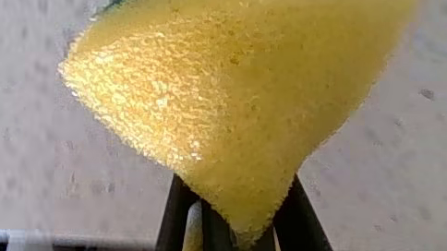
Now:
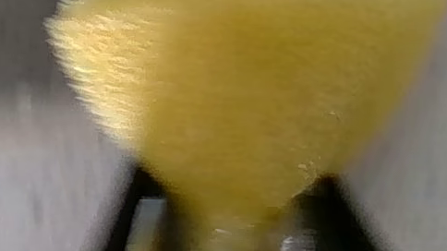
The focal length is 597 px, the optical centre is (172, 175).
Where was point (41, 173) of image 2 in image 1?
out of view
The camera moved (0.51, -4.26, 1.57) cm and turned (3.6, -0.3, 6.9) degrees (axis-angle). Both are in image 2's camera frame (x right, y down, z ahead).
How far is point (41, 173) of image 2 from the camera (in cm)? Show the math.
Same point in image 1: out of view, so can't triangulate
Estimated depth: about 13.5 cm
